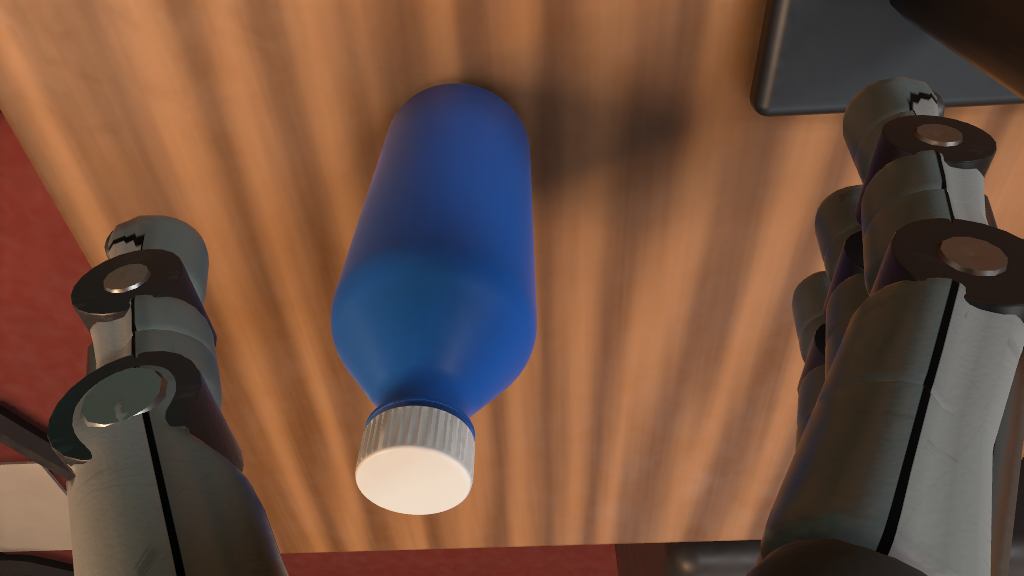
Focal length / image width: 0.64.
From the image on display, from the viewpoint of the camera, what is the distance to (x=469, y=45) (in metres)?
0.336

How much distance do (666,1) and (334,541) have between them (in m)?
0.555

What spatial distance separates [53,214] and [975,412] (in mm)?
1599

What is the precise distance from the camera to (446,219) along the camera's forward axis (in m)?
0.244

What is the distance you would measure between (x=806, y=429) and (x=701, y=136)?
0.334m

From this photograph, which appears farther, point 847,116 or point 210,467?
point 847,116

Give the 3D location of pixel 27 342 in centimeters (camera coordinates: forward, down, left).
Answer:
(154.9, 12.8, 113.9)

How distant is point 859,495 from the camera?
4.7 centimetres

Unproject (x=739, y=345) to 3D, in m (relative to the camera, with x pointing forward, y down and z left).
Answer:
(0.470, 0.041, -0.162)

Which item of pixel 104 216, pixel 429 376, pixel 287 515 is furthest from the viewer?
pixel 287 515

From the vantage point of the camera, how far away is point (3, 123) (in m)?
1.200

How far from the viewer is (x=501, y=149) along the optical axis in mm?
305

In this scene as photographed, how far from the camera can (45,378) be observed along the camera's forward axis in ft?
5.336

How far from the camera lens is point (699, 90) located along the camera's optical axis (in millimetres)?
351

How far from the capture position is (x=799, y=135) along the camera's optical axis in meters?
0.367

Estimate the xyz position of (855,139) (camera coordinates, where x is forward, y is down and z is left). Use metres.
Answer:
(0.100, -0.023, -0.052)

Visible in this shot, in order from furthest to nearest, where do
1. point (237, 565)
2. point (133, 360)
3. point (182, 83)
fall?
point (182, 83), point (133, 360), point (237, 565)

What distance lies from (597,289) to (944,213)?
1.197ft

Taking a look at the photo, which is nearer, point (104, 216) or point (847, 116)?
point (847, 116)

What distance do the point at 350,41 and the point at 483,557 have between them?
209.1 centimetres

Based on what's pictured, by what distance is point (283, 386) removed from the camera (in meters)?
0.498

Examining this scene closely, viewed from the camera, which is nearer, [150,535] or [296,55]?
[150,535]
